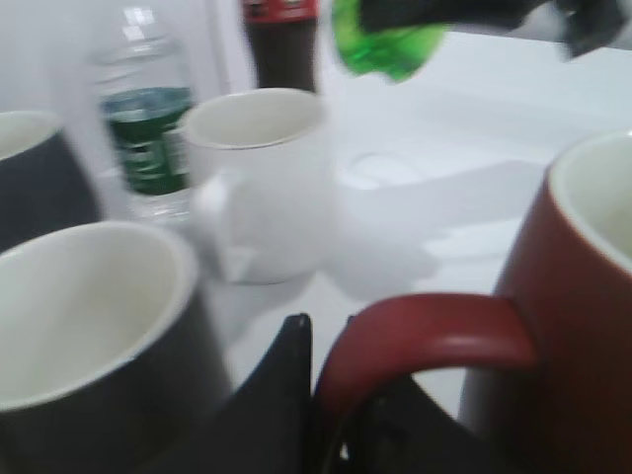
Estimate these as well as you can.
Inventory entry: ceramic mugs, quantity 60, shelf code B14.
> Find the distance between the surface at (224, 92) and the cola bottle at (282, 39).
About 0.173 m apart.
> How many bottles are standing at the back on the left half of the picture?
Two bottles.
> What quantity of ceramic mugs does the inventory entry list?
60 mugs.
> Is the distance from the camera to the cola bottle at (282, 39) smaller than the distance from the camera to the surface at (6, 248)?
No.
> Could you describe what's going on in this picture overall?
Several mugs stand on a white surface, some dark, one white and one reddish, with bottles behind them. A dark red curved handle is close to the camera at the bottom, and something bright green shows at the top. Much of the view is blurry.
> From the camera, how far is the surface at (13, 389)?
I'd say 0.165 m.
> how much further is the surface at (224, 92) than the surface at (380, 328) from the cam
Depth difference is 0.438 m.
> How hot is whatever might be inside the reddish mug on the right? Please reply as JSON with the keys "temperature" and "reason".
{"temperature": null, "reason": "The photo can't show how hot or cold the contents are, or whether the mug holds anything."}
